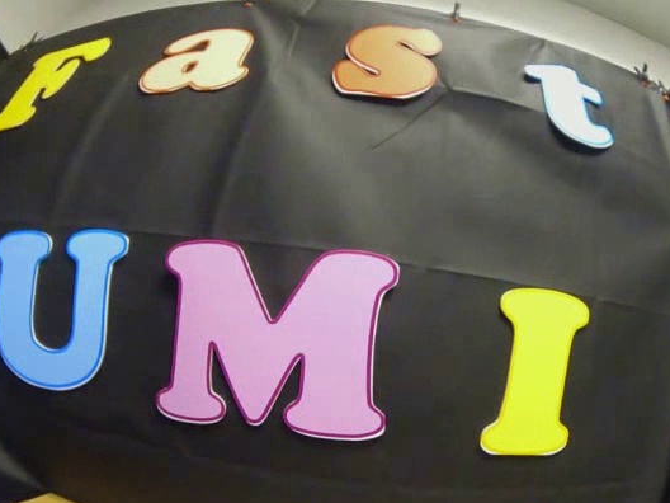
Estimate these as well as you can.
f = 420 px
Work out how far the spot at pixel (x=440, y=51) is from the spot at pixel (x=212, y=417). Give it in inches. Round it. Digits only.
34
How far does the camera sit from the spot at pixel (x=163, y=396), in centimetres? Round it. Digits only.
51
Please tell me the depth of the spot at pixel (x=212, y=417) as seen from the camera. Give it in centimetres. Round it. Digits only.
50
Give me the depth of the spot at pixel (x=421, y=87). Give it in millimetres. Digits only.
692
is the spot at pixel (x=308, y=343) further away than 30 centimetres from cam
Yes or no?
Yes.
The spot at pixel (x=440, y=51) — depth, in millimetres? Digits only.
740
